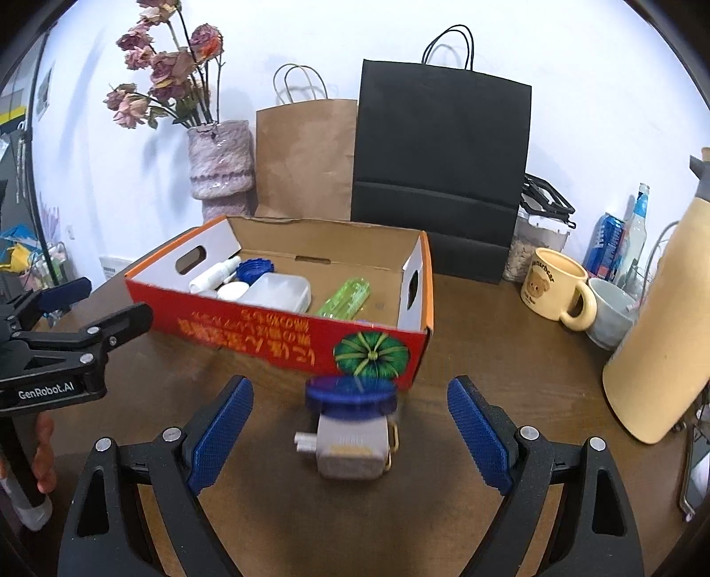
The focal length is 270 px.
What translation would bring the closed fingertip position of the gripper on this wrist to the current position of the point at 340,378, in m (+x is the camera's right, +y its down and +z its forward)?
(-0.009, 0.023, 0.074)

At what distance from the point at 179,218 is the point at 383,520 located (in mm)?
781

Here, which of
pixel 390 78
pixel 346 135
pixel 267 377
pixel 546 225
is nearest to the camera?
pixel 267 377

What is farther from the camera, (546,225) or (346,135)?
(346,135)

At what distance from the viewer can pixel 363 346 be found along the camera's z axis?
199 mm

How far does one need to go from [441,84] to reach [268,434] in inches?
17.74

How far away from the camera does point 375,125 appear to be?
12.91 inches

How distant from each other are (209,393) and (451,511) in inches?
8.40

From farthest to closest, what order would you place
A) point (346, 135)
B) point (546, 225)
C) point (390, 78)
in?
point (346, 135), point (546, 225), point (390, 78)

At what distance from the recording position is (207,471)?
62 mm

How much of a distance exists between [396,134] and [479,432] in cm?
37.4

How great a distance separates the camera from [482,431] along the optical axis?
0.247 feet

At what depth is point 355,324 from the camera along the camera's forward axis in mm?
188

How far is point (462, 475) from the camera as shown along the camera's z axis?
0.155 metres

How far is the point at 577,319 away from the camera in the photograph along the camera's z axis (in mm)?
272

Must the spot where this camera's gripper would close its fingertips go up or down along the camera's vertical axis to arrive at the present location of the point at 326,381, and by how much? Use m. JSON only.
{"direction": "down", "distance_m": 0.022}

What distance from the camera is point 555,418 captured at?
185 millimetres

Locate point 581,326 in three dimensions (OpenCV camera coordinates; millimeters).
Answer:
(308, 34, 267)

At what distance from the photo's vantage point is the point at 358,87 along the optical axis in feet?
1.236

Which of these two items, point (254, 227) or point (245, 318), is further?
point (254, 227)

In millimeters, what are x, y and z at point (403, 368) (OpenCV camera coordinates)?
(41, 52, 204)

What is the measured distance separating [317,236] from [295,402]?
263 mm

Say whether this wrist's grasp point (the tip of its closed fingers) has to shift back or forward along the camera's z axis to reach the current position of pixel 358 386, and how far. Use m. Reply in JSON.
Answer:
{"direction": "forward", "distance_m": 0.052}

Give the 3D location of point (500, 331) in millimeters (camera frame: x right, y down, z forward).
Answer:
(182, 37, 295)

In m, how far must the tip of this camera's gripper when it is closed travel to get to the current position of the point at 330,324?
0.068

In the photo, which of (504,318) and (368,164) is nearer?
(504,318)

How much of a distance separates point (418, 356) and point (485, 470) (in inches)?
5.04
